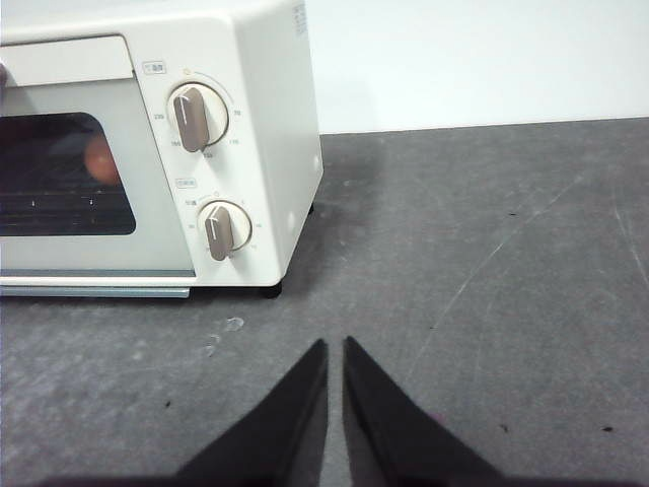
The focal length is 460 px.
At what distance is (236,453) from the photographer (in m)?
0.071

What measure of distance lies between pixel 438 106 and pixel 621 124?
25.3 cm

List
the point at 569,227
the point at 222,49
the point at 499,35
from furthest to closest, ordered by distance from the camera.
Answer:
1. the point at 499,35
2. the point at 569,227
3. the point at 222,49

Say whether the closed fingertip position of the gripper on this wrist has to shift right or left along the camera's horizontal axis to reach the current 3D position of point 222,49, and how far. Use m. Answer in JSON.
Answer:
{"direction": "left", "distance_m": 0.060}

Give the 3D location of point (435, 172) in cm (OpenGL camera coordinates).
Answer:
(12.4, 8.3, -55.0)

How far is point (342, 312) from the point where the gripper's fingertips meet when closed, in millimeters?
217

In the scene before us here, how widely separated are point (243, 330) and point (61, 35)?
8.41 inches

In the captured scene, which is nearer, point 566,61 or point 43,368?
point 43,368

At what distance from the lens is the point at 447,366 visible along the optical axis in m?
0.287

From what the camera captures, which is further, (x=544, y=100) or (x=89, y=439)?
(x=544, y=100)

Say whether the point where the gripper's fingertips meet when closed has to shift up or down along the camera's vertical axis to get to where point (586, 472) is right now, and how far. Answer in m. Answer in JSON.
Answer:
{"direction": "down", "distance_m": 0.083}

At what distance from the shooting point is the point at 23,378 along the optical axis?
307mm

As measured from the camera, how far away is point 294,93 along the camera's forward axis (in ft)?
1.190

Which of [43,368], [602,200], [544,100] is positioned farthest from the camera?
[544,100]

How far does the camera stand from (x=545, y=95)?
649 mm

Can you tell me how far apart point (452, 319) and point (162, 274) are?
21.4cm

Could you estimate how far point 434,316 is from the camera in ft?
1.079

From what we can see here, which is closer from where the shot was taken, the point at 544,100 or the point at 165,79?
the point at 165,79

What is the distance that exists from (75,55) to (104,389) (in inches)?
7.99

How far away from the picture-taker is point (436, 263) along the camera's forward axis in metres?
0.385

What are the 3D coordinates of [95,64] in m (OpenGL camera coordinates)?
(-0.135, 0.101, -0.261)

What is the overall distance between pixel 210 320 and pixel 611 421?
0.864ft

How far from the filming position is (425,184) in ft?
1.718

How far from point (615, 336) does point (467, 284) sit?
0.102 m

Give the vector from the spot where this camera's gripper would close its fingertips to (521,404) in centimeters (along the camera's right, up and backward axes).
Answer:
(10.6, -6.2, -13.6)

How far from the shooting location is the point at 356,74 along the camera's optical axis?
0.659 m

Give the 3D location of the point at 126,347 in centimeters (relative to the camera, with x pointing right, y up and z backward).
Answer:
(-14.7, -7.5, -32.6)
